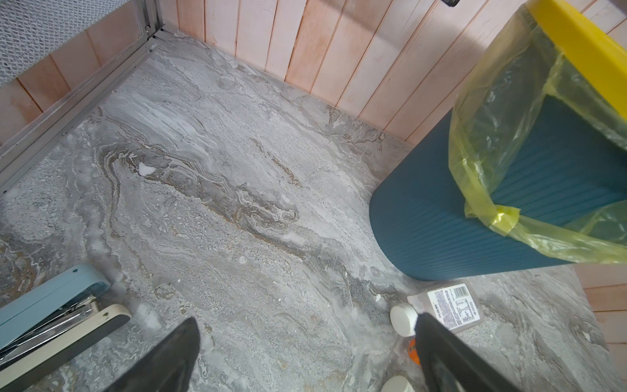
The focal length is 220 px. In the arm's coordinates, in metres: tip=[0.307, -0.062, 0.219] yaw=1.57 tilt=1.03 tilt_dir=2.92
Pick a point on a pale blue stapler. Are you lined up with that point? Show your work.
Pale blue stapler: at (55, 320)
Spot straight below the gripper: (245, 337)
Error right in the picture ≈ -0.172 m
Error up in the picture ≈ 0.013 m
Picture right, in the arm's axes = (cos(yaw), sin(yaw)) = (cos(1.57), sin(1.57)) = (0.001, 1.000)
Picture up, in the arm's axes = (-sin(yaw), cos(yaw)) = (-1.000, 0.001)
Move = error right × picture right + error up × picture up = -0.172 × (0.001, 1.000) + 0.013 × (-1.000, 0.001) = (-0.013, -0.172) m
Goal = tip + move = (0.307, -0.062) + (-0.013, -0.172) = (0.294, -0.234) m
Length of the move = √((-0.013)² + (-0.172)²) = 0.172 m
Lined up (within 0.02 m)? 0.172 ≥ 0.02, so no
